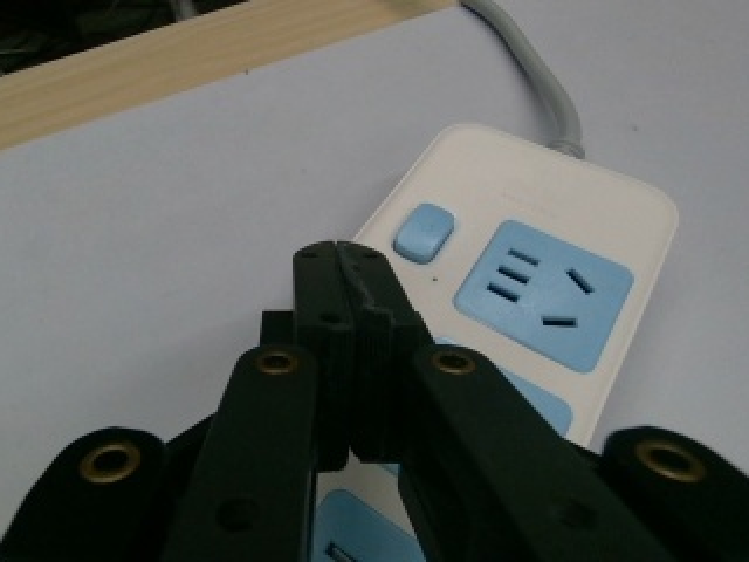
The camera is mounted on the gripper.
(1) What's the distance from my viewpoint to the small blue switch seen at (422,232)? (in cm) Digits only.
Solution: 13.5
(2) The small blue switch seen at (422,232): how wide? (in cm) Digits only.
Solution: 1.2
